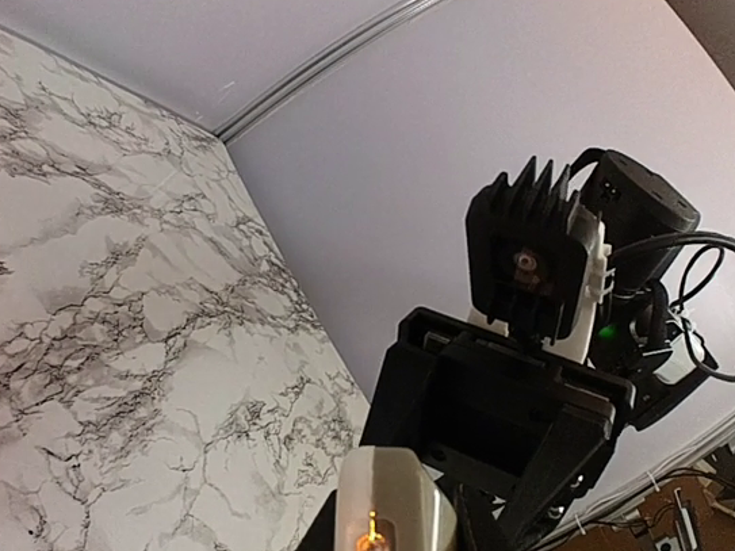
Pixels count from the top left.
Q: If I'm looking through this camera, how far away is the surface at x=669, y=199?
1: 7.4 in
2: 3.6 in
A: 1
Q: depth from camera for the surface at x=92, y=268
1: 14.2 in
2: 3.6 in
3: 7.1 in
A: 1
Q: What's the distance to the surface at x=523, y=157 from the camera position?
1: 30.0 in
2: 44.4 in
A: 1
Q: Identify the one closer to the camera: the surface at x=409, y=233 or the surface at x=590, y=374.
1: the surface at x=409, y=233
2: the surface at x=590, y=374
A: 2
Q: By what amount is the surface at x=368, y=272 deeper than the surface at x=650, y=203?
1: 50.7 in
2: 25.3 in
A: 2
